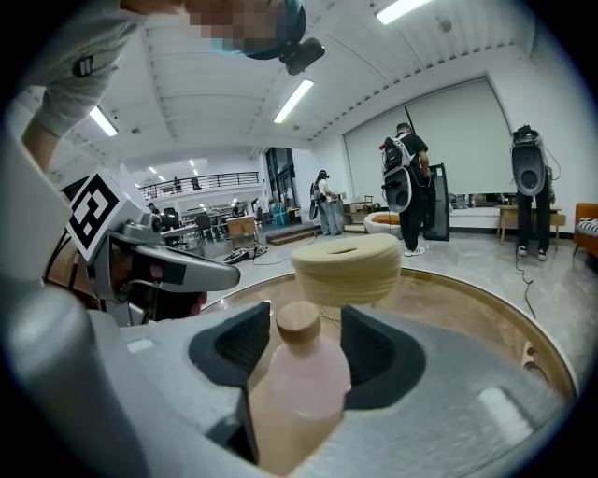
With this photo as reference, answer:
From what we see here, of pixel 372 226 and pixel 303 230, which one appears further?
pixel 303 230

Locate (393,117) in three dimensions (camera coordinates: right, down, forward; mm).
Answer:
(2054, -2641, 2275)

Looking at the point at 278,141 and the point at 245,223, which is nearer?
the point at 245,223

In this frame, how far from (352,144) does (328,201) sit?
1.894m

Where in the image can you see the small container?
(299, 374)

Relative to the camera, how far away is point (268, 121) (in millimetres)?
2885

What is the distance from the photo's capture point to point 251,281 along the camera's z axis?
153.3cm

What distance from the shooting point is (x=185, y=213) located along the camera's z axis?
284.98 inches

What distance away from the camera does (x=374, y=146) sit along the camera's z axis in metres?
2.923

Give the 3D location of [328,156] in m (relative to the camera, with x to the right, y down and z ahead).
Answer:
(0.803, -2.405, 3.968)

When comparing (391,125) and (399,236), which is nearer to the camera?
(399,236)

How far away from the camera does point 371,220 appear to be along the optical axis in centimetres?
249.4

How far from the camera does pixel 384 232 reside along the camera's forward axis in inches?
86.61

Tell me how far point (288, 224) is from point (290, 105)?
4.208 meters

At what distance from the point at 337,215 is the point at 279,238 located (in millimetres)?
1575

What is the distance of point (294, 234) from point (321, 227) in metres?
0.758

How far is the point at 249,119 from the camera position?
2.666 metres

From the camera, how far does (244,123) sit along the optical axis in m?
2.755
